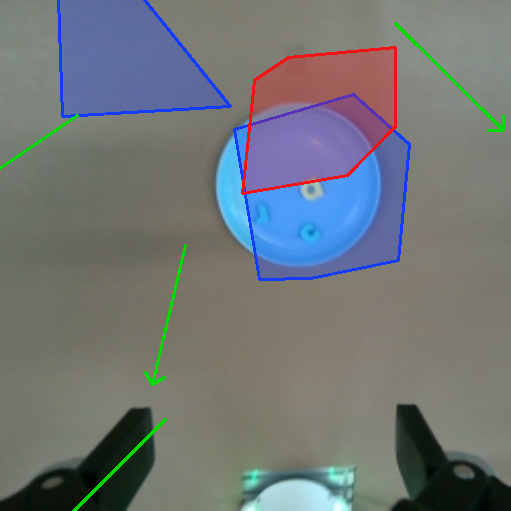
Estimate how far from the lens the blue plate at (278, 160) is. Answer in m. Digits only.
0.502

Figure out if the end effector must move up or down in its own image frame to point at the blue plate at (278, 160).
up

